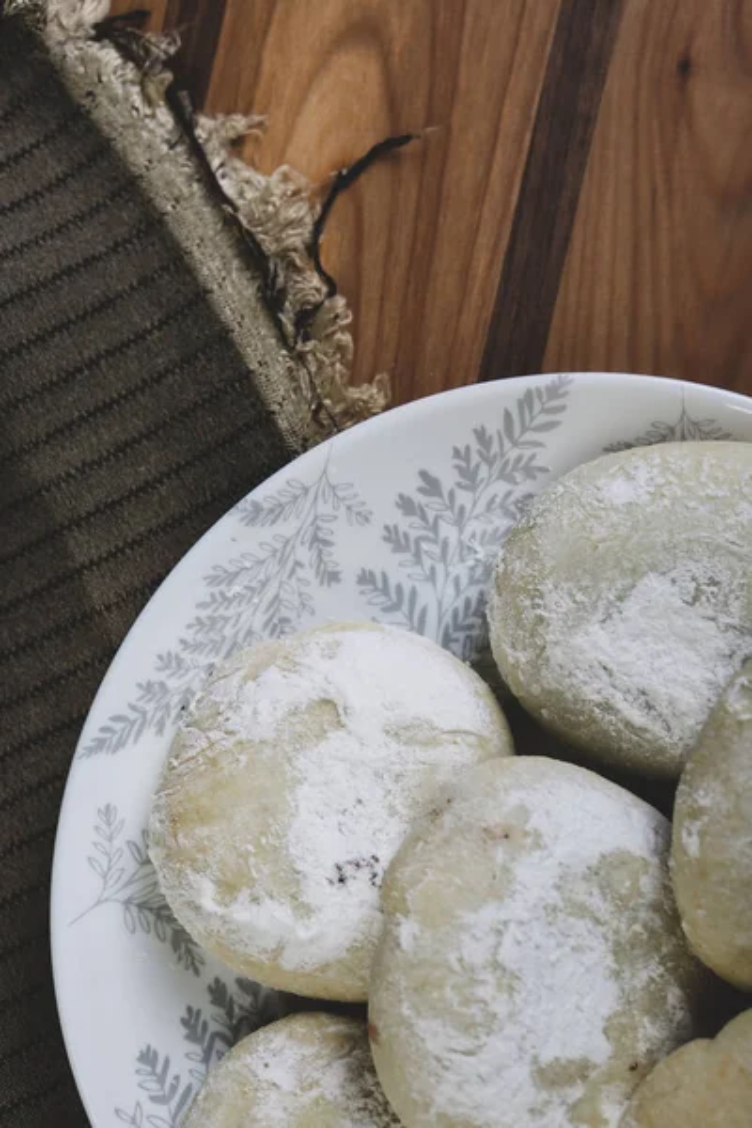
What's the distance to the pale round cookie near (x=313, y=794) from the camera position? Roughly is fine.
The camera is 31 centimeters from the pale round cookie near (x=313, y=794).
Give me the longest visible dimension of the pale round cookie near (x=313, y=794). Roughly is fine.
6 centimeters end to end.
